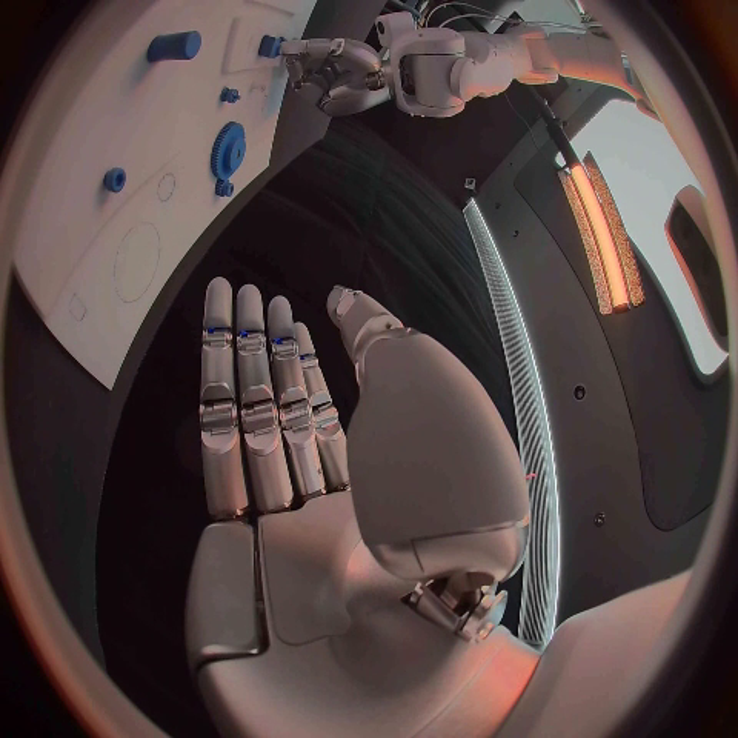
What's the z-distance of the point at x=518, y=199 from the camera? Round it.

About 1.7 m.

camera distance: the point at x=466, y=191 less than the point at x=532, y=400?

No.

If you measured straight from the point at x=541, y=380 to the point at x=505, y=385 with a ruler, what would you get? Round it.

About 0.3 m.

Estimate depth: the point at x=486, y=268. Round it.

About 2.1 m.

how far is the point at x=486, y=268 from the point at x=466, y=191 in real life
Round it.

About 1.2 m.

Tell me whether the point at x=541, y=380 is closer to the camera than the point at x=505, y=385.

Yes.

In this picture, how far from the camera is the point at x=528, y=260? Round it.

About 1.6 m.

